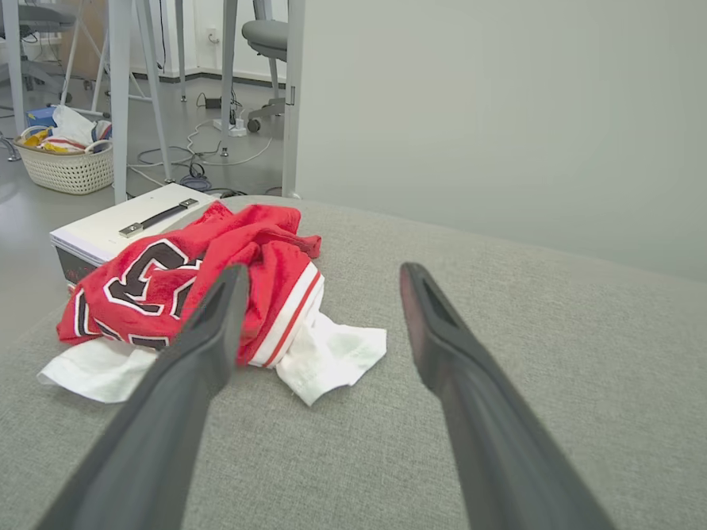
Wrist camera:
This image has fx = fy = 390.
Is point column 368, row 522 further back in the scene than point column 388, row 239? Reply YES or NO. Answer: NO
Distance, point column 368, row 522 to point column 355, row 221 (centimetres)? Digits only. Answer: 33.1
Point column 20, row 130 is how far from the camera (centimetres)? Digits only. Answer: 132.2
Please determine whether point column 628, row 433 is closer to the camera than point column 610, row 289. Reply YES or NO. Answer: YES
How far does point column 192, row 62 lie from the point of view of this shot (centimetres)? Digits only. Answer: 276.7
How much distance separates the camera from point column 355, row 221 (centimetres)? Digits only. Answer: 47.8
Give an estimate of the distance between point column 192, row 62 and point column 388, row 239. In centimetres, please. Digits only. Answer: 305.1
